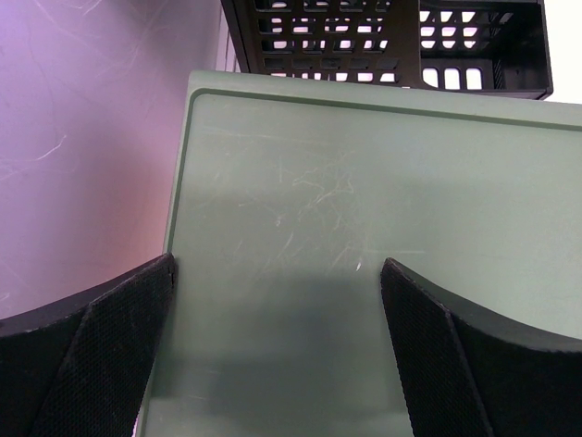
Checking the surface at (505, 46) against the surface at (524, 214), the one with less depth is the surface at (524, 214).
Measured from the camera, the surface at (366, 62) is 0.256 m away.
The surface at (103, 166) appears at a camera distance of 0.210 m.
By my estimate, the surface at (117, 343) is 0.102 m from the camera.
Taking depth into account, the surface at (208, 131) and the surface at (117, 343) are 0.089 m apart.
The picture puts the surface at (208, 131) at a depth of 0.153 m.
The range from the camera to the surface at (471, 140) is 0.155 m.
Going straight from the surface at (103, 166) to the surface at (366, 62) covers 0.187 m.
